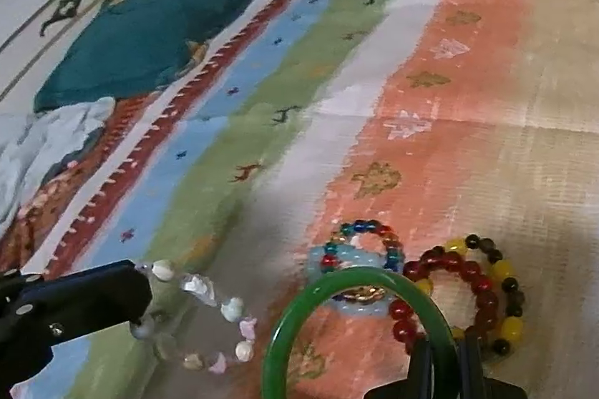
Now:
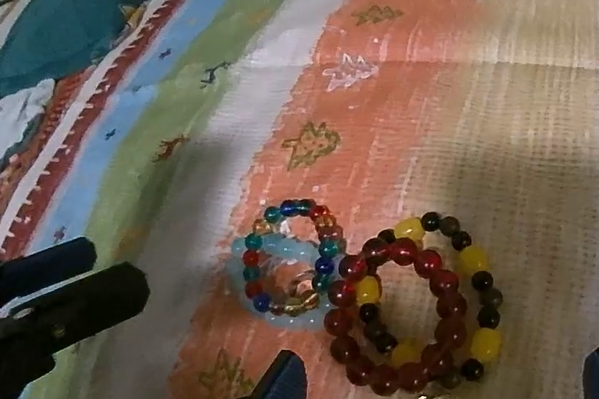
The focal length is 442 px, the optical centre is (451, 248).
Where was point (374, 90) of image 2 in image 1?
[427, 141]
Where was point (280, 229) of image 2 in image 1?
[350, 242]
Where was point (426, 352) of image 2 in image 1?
[467, 333]
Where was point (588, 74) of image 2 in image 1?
[595, 137]
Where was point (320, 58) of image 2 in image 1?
[382, 112]
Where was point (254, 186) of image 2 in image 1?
[328, 209]
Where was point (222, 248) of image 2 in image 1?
[298, 254]
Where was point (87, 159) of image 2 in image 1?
[157, 174]
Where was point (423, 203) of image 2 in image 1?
[466, 228]
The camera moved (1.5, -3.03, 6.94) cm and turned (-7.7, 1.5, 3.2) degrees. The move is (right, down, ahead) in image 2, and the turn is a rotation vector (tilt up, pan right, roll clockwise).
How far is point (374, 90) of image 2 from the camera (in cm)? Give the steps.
Match in image 1: (427, 141)
Lens distortion: too large to triangulate
Depth by eye ≈ 27.0 cm
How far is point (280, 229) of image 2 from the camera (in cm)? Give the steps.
Match in image 1: (350, 242)
Lens distortion: too large to triangulate
Depth by eye ≈ 23.4 cm
